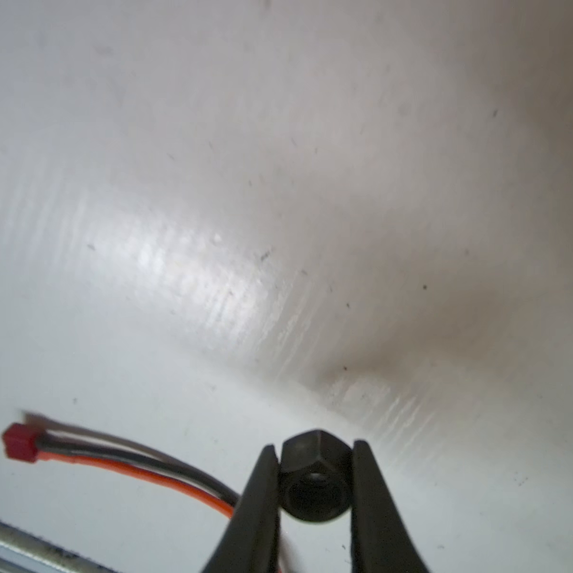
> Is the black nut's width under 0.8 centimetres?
no
